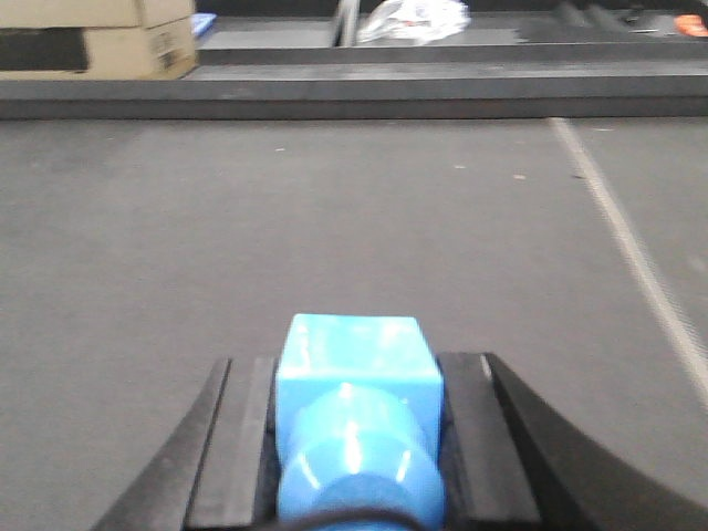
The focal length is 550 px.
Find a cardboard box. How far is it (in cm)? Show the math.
Pixel: (160, 52)
Endpoints: (95, 29), (98, 79)
Size in the image = √((98 − 95)² + (79 − 29)²) = 50 px
Actual size ≈ 8.7 cm
Depth = focal length × actual size / size in the image = 550 × 8.7 / 50 = 95.7 cm
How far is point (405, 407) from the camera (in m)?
0.097
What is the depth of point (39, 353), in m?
0.592
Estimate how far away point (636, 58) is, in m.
1.287
